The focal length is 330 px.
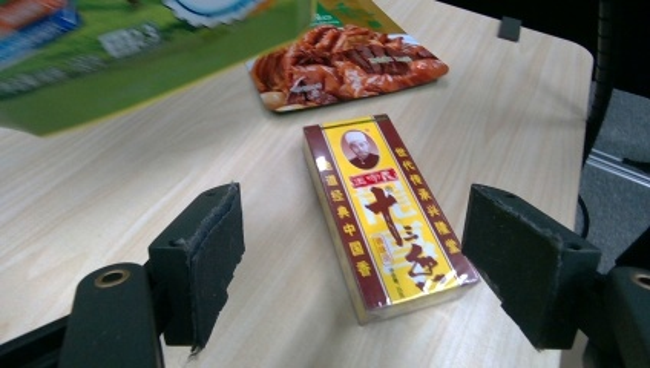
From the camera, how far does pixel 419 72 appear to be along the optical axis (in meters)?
0.284

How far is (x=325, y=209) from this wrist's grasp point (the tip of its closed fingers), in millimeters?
76

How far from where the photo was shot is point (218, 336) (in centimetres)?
15.9

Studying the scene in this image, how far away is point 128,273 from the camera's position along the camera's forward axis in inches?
2.55

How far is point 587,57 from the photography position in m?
0.327

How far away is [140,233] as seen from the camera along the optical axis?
0.619 ft

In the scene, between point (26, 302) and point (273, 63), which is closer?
point (26, 302)

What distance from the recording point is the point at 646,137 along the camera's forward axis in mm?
1229

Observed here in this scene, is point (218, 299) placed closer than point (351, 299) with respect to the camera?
Yes

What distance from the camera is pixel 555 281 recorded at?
0.223 feet

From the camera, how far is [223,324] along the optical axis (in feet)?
0.533

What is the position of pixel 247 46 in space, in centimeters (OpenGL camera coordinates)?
(-3.7, 6.5, -15.6)

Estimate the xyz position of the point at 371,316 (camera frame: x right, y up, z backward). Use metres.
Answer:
(0.022, -0.061, -0.154)

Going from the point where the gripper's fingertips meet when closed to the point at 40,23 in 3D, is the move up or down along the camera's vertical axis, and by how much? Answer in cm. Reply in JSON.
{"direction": "up", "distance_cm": 6.5}

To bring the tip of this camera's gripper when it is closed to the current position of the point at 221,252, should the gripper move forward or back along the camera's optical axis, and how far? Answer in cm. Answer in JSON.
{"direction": "back", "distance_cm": 3.1}

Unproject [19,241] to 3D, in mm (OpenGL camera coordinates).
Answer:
(-168, -31, -181)

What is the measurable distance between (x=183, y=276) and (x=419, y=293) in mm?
115

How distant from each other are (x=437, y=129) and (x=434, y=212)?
9.8 centimetres

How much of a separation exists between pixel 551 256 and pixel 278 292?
0.133m

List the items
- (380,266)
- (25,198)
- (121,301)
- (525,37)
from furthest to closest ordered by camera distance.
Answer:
(525,37)
(25,198)
(380,266)
(121,301)

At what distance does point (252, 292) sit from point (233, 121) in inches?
5.08

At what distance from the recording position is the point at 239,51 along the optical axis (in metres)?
0.156

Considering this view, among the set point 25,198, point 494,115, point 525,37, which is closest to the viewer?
point 25,198

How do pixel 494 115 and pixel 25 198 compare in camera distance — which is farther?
pixel 494 115

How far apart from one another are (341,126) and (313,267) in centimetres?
9.0

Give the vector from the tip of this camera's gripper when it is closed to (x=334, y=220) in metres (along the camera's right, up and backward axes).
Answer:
(-0.004, -0.011, -0.060)

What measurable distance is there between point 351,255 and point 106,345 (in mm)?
123
